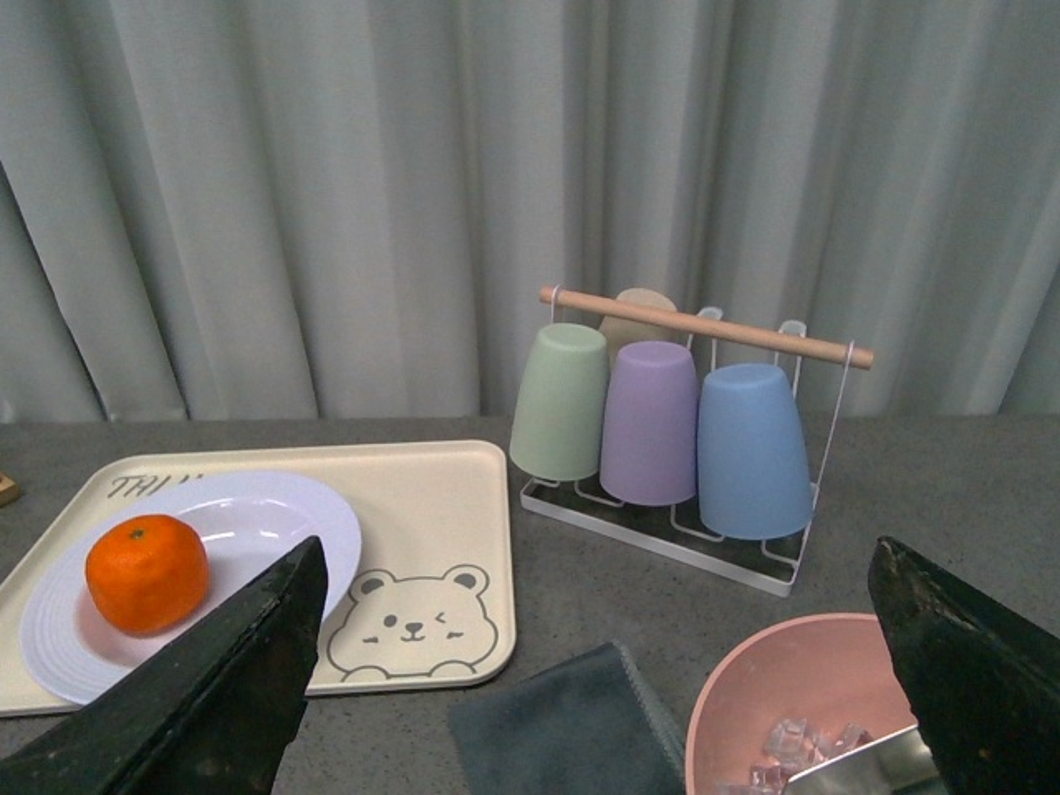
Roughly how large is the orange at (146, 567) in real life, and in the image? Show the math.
True size ≈ 8.0 cm
Edges: (123, 521), (174, 625)
Size in pixels = √((174 - 123)² + (625 - 521)²) = 116 px
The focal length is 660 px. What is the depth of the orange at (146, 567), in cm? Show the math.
Distance = focal length · true size / size in pixels = 660 · 8.0 / 116 = 45.5 cm
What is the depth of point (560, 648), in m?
0.45
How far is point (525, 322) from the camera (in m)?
0.67
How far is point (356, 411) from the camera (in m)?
0.72
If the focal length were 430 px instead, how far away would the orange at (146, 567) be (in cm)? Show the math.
Distance = focal length · true size / size in pixels = 430 · 8.0 / 116 = 29.7 cm
